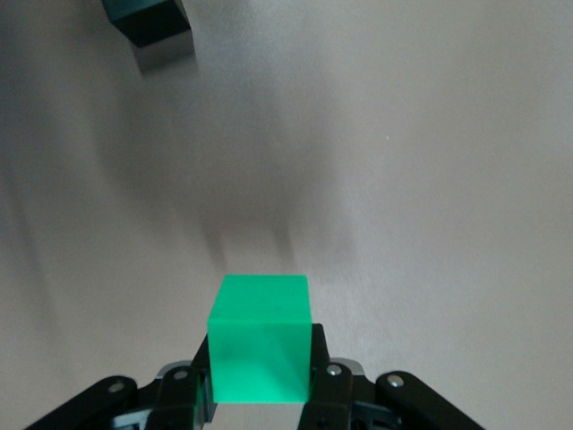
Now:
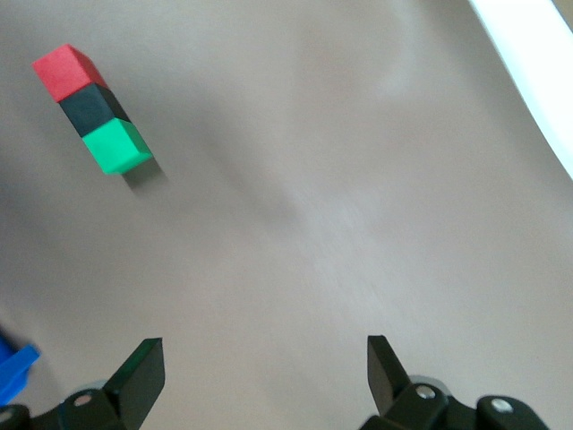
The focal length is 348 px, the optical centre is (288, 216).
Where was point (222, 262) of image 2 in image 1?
hidden
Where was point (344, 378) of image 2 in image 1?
out of view
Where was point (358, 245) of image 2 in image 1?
[434, 337]
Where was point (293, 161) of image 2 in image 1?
[395, 181]
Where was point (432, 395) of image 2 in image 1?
on the gripper
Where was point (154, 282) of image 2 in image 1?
[123, 269]
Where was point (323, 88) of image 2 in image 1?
[484, 95]
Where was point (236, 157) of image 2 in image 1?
[318, 140]
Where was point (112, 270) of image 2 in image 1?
[70, 227]
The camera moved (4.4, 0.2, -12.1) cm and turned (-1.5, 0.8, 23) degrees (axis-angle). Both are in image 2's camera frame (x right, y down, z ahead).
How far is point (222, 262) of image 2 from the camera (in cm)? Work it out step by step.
Match in image 1: hidden, so can't triangulate
Depth ~ 34.4 cm
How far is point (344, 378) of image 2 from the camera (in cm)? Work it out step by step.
Match in image 1: out of view, so can't triangulate
Depth ~ 36.5 cm
